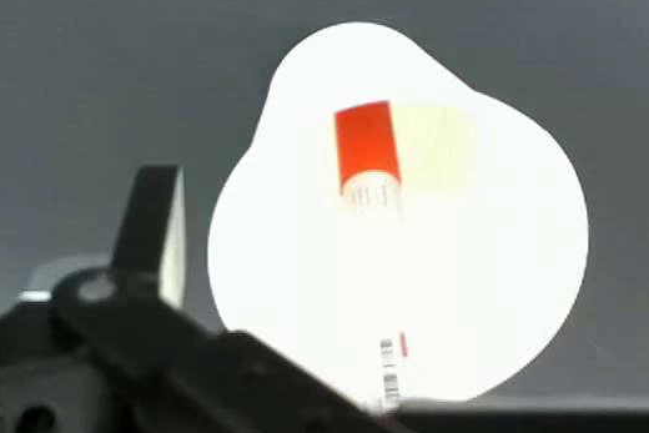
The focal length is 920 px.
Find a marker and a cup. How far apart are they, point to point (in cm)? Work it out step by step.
Marker: at (368, 140), depth ≈ 27.1 cm
Cup: at (496, 261), depth ≈ 24.9 cm
Difference in the image plane ≈ 4.5 cm
Depth difference = 27.1 - 24.9 = 2.2 cm
Distance = √(difference in the image plane² + depth difference²) = √(4.5² + 2.2²) = 5.0 cm
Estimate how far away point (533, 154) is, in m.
0.211
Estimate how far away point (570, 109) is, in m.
0.321
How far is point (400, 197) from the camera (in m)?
0.262
